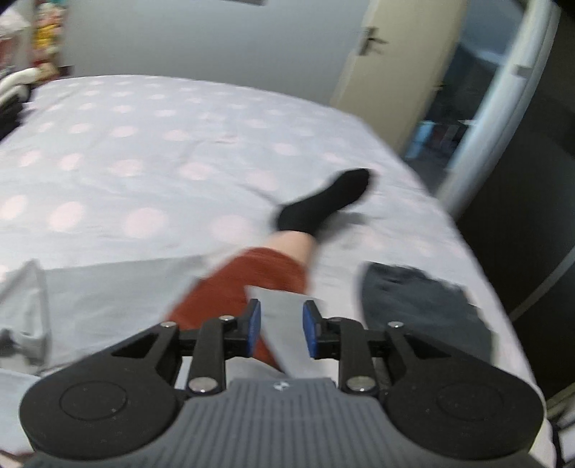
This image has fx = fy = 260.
How far does the rust-red leg at column 248, row 280 lie from the point of view of this shot?
Options: 29 cm | 7 cm | 4 cm | 15 cm
29 cm
Is distance camera to the dark grey garment at column 421, row 302 smaller than 85 cm?
Options: Yes | No
Yes
So how far is the door at column 392, row 68 from the dark grey garment at column 421, row 302?
Options: 94 cm | 203 cm | 138 cm
203 cm
